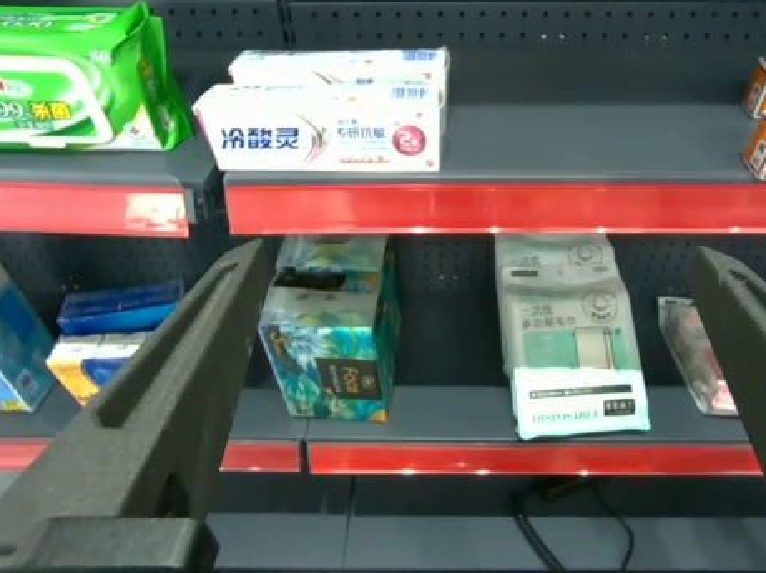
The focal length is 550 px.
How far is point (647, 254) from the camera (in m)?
0.852
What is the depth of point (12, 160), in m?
0.462
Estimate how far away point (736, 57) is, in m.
0.628
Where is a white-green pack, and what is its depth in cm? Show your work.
Position in the image: (572, 361)
Opposite edges: (564, 267), (581, 432)
Size in the image = sqrt((581 - 564)**2 + (432 - 267)**2) = 166 px
Real size ~ 22.7 cm
Distance from the camera = focal length * real size / size in the image = 550 * 22.7 / 166 = 75.2 cm
